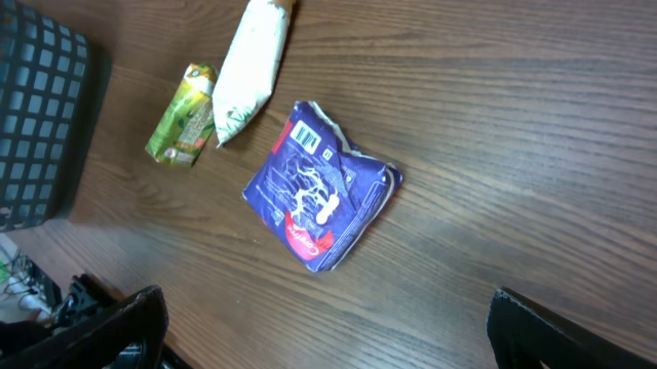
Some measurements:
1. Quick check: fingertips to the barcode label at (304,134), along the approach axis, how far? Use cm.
24.3 cm
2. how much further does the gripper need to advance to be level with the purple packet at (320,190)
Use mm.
210 mm
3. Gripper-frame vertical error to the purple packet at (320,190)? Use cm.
Down by 6.5 cm
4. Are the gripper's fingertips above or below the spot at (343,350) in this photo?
Above
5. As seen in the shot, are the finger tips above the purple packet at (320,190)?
No
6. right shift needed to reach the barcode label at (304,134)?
No
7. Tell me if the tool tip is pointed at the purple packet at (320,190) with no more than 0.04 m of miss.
No
